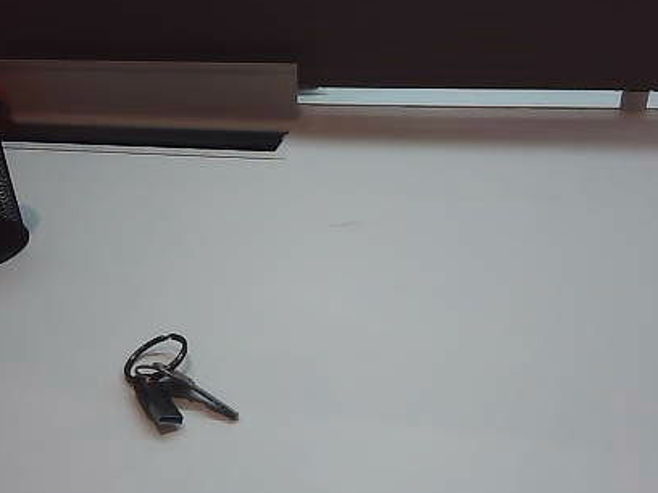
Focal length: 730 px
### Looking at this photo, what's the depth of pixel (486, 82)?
0.722 metres

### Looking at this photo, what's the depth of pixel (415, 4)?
0.694 metres

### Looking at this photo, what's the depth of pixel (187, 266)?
0.474 metres

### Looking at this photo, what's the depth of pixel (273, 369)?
0.374 metres

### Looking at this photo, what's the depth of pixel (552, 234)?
0.498 metres

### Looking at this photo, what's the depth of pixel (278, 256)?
0.481 metres

